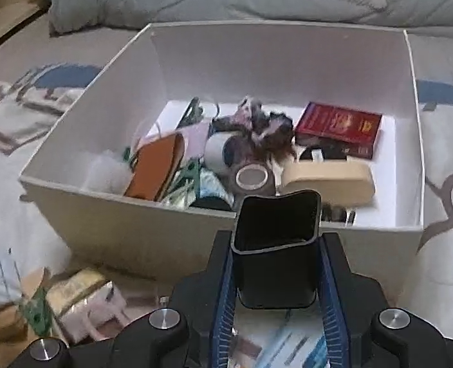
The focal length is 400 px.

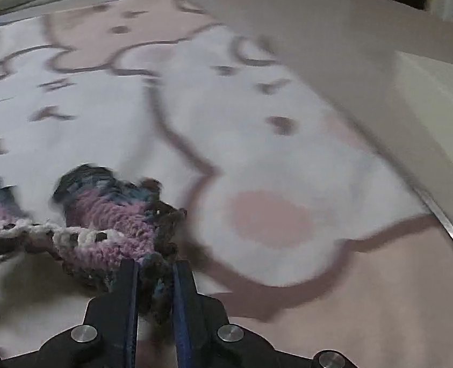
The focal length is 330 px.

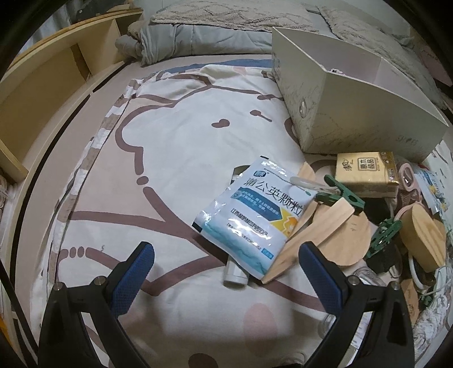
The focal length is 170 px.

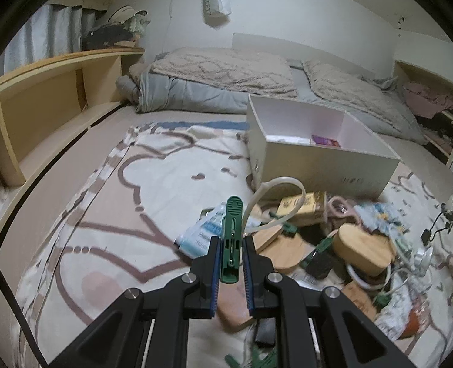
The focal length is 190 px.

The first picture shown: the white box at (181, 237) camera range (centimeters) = 27.2
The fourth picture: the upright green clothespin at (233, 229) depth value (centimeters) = 10.6
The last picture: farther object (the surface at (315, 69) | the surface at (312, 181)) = surface at (315, 69)
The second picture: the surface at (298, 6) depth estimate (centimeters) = 60.8
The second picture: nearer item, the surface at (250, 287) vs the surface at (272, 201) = surface at (250, 287)
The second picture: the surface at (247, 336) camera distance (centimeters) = 7.9
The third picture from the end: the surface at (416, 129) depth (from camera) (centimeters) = 30.1
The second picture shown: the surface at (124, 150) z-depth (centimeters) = 21.9
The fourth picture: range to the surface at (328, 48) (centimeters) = 89.4
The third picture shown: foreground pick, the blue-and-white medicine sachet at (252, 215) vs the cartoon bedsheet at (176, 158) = blue-and-white medicine sachet
